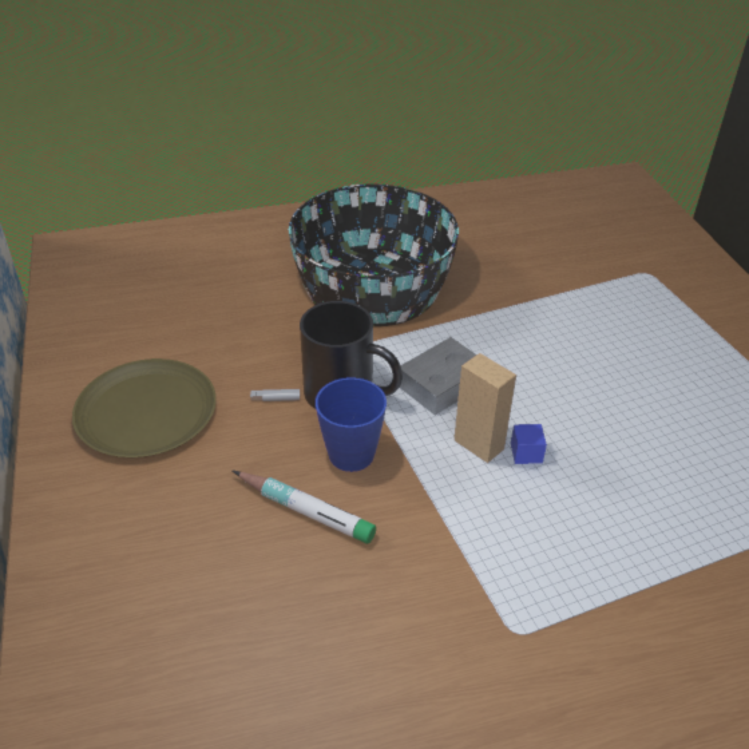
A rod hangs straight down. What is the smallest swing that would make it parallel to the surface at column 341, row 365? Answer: roughly 0°
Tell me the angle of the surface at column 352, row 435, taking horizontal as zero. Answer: roughly 84°
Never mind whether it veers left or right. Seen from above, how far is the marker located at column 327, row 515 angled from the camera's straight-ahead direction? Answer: roughly 61°
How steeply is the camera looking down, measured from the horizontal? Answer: roughly 42°
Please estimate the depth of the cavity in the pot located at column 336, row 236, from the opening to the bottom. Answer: roughly 8cm
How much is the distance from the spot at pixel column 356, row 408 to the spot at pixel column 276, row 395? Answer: roughly 10cm
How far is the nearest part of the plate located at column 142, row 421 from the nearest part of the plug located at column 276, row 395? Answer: roughly 3cm
